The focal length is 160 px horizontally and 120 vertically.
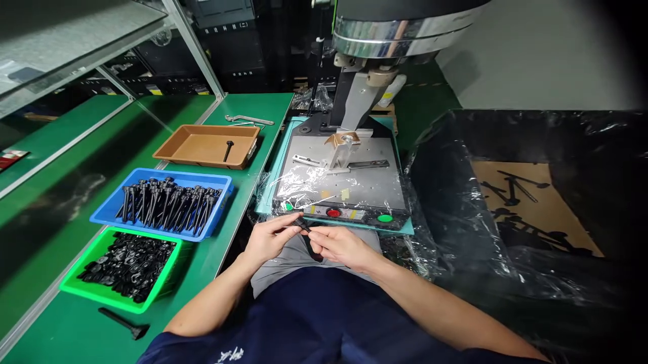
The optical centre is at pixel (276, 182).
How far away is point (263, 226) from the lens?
0.962ft

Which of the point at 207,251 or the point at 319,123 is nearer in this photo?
the point at 207,251

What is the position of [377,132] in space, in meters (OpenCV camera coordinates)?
(0.383, -0.253, 0.599)

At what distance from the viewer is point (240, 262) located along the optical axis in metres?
0.294

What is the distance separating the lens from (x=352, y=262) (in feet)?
0.824

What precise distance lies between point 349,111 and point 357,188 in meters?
0.275

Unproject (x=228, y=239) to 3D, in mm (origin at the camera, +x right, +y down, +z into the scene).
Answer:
(-135, 212, 445)

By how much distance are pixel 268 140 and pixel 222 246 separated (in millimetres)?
531

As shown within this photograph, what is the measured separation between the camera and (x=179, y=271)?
1.343 feet

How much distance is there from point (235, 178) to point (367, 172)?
0.436m

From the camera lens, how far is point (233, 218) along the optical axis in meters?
0.482

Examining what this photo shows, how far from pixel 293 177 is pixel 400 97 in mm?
2350

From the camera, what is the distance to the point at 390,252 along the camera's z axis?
46.2 centimetres

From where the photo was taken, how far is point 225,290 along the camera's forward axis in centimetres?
27.1

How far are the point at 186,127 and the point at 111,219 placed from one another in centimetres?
52.4

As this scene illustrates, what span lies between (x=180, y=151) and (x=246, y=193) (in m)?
0.420

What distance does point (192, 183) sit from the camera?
1.835 ft

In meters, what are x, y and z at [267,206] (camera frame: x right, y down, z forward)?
(-0.031, 0.115, 0.564)

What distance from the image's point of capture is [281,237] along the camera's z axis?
29.2 cm
